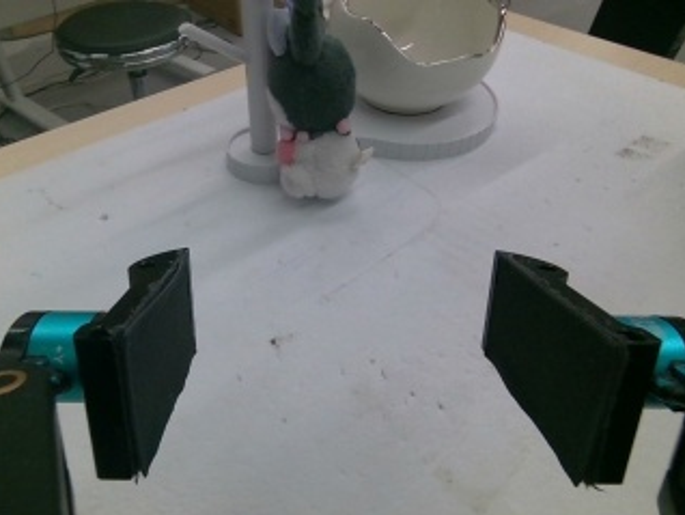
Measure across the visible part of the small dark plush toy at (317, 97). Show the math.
Actual size ≈ 5.0 cm
Opposite edges: (272, 104), (354, 93)
Apparent size = √((354 − 272)² + (104 − 93)²) = 83 px
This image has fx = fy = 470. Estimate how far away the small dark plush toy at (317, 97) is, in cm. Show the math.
Distance = focal length × actual size ÷ apparent size = 470 × 5.0 ÷ 83 = 28.3 cm
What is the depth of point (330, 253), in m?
0.294
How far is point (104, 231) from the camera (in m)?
0.307
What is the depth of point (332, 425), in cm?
21.7
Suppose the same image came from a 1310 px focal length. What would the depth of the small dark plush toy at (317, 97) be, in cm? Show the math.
Distance = focal length × actual size ÷ apparent size = 1310 × 5.0 ÷ 83 = 78.9 cm
